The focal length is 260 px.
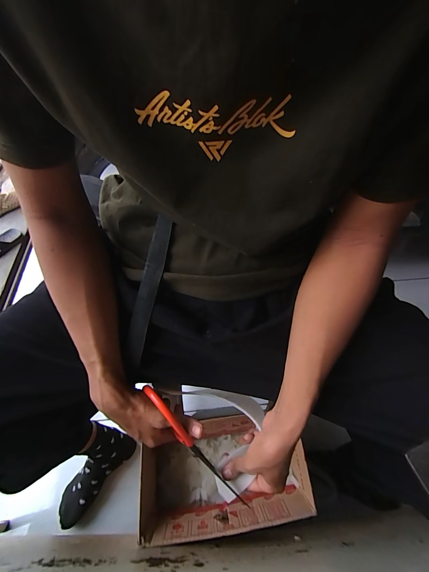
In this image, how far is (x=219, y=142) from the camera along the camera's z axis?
0.206m

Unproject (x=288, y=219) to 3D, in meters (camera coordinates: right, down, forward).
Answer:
(0.068, -0.061, 0.237)

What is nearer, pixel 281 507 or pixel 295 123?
pixel 295 123

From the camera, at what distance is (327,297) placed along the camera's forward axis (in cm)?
28.5

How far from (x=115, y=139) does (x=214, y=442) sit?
24.68 inches

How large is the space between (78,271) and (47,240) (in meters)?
0.044

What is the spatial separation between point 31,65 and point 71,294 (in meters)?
0.203

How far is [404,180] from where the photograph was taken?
19.9cm

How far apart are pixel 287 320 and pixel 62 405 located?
0.332 meters

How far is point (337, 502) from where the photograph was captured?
56.8 cm

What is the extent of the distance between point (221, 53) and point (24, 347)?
0.356 m

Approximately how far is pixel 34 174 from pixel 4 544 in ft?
1.988

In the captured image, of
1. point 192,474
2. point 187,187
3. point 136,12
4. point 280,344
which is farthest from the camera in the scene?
point 192,474

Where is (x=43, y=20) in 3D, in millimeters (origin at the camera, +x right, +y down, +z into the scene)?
(-97, -151, 148)

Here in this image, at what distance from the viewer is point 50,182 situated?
0.884 feet

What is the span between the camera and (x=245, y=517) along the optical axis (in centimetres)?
45.6

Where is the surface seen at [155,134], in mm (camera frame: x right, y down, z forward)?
(-46, -118, 203)

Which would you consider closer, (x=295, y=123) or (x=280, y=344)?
(x=295, y=123)

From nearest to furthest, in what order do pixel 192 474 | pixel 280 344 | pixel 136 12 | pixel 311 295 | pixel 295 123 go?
pixel 136 12 < pixel 295 123 < pixel 311 295 < pixel 280 344 < pixel 192 474

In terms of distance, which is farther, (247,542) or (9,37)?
(247,542)

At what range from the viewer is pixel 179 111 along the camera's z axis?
0.616 ft

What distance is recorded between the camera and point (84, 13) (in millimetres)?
149

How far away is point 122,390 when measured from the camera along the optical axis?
0.327 meters
